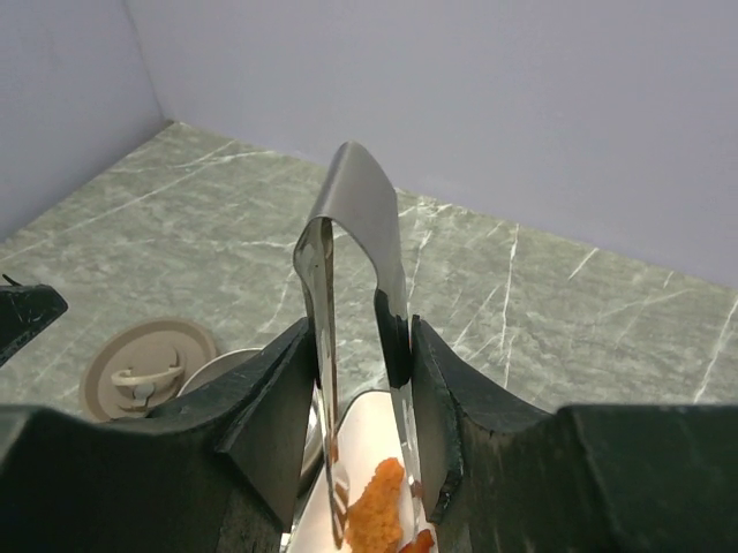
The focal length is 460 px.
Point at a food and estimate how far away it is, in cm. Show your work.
Position in the image: (375, 530)
Edge pixels: (354, 504), (398, 506)
Span in pixels = √((398 - 354)² + (506 - 504)²) = 44 px
Actual span ≈ 3.1 cm
Depth = focal length × actual span / span in pixels = 460 × 3.1 / 44 = 32.4 cm
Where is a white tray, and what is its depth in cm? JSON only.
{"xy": [367, 432], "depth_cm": 34.8}
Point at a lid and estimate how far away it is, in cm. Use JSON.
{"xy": [144, 363], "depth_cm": 39.9}
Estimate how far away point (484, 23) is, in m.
0.425
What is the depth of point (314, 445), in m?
0.324
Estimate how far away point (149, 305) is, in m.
0.462
